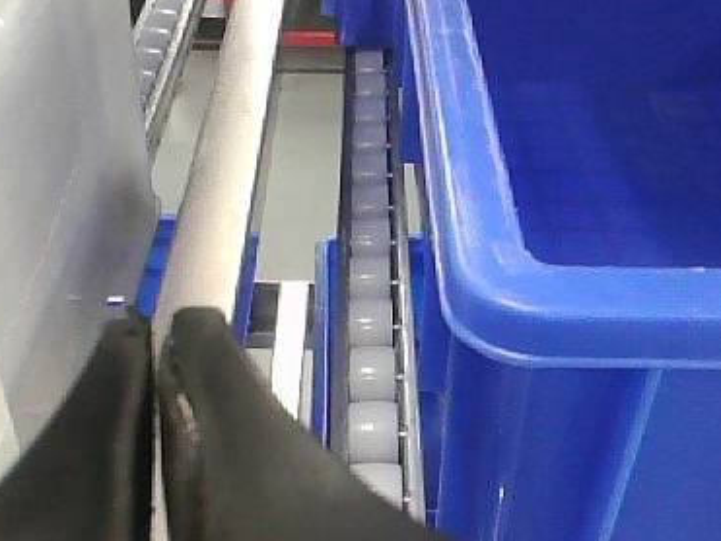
the blue bin near x=665, y=285 z-depth (inches): 8
distant one of the roller track near x=370, y=304, the spot at x=667, y=74: spot at x=667, y=74
the blue bin near x=665, y=285 distance from the roller track near x=370, y=304 (inches): 10
farther from viewpoint the spot at x=582, y=0 vs the spot at x=286, y=431: spot at x=582, y=0
